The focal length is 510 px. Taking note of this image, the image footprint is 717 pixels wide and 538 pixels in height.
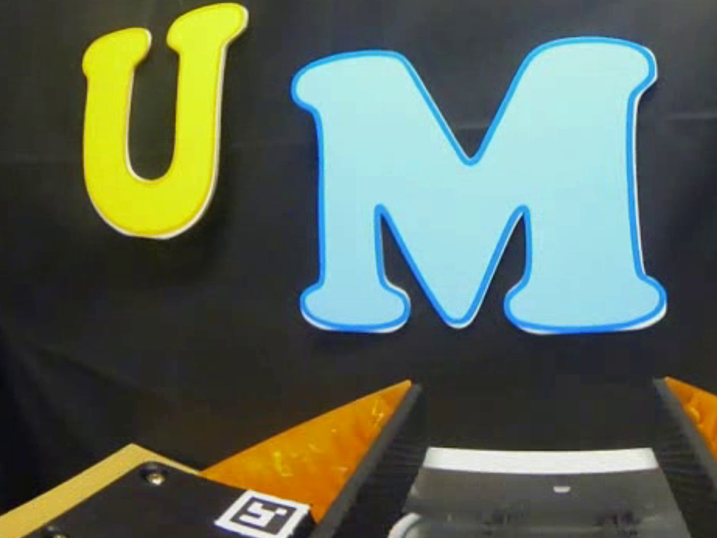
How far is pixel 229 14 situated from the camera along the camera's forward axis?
49.0cm

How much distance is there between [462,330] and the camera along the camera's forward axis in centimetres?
45.1

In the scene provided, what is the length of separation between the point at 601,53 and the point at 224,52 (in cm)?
40.2

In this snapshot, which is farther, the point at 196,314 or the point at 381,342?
the point at 196,314

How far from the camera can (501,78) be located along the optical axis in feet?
1.267

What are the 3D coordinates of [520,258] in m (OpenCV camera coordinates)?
(0.137, -0.008, 0.408)

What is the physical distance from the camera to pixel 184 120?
53.1cm

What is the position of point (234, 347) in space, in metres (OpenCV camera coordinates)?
(-0.152, 0.108, 0.575)

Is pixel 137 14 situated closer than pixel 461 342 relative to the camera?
No

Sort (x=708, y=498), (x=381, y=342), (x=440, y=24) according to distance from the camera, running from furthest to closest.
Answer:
(x=381, y=342) → (x=440, y=24) → (x=708, y=498)

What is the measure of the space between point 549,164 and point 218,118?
0.356m

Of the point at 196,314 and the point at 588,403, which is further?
the point at 196,314

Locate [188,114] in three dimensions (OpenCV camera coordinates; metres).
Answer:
(-0.207, -0.183, 0.527)

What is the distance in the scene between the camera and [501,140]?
391 mm

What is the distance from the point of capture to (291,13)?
1.510ft

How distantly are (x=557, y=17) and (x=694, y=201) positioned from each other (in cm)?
22.6

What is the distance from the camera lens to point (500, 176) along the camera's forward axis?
1.301 feet

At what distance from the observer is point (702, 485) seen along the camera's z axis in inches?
3.34

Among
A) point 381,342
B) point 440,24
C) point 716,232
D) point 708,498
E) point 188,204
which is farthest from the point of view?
point 188,204

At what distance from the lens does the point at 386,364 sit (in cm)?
49.6

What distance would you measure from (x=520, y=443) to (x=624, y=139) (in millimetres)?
357

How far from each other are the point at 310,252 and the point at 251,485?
401mm

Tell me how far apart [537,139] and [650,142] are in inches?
3.93
